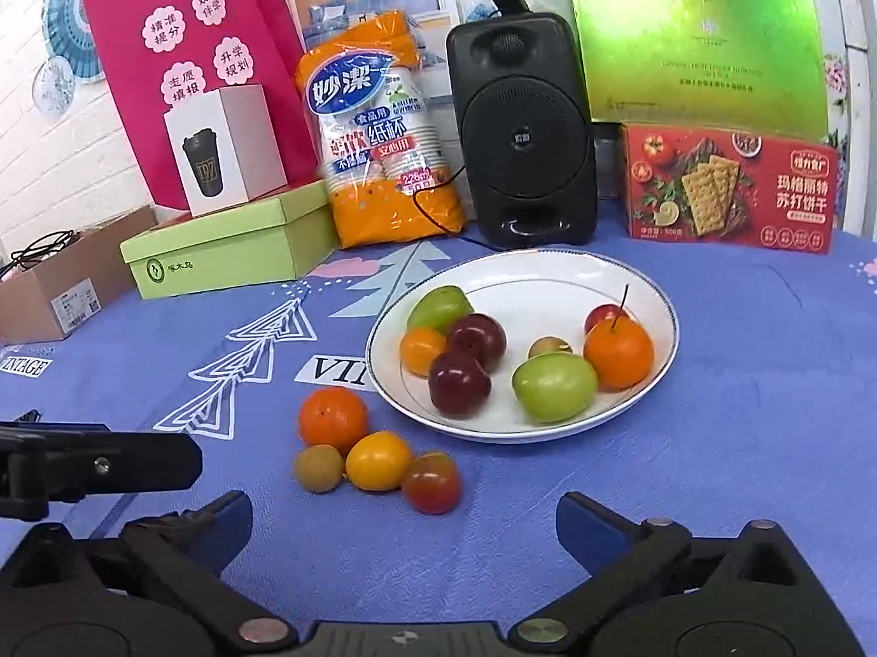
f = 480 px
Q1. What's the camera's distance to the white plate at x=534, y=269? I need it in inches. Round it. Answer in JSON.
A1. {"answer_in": 14}

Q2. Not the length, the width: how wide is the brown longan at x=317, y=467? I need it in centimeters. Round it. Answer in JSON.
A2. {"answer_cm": 3}

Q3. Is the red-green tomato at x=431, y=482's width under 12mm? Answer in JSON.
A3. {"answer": false}

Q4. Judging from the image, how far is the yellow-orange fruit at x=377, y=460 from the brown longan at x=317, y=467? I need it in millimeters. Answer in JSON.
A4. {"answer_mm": 33}

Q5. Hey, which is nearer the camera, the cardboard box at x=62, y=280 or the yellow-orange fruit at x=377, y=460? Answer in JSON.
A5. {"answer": "yellow-orange fruit"}

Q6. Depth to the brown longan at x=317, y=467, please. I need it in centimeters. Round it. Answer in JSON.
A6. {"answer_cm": 24}

